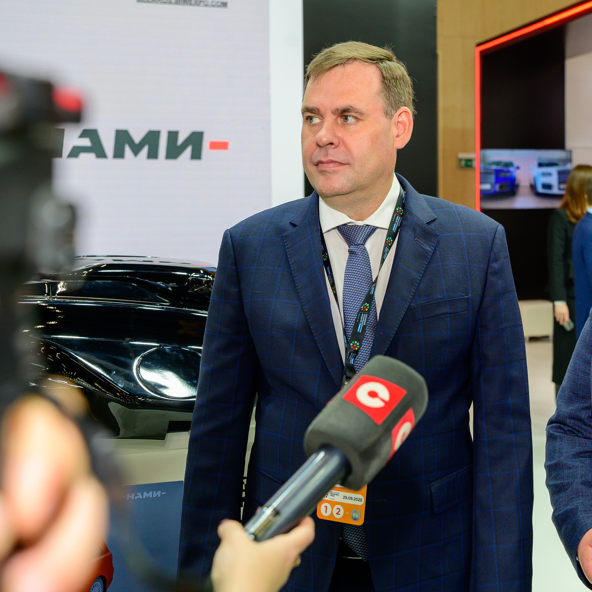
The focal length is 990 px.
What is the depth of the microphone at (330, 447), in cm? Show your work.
Edge pixels: (406, 364), (256, 541)
Physical size across the line of sight ≈ 23.0 cm
Apparent size = sqrt((406 - 256)^2 + (541 - 364)^2) = 232 px
Depth = focal length * physical size / apparent size = 990 * 23.0 / 232 = 98.1 cm
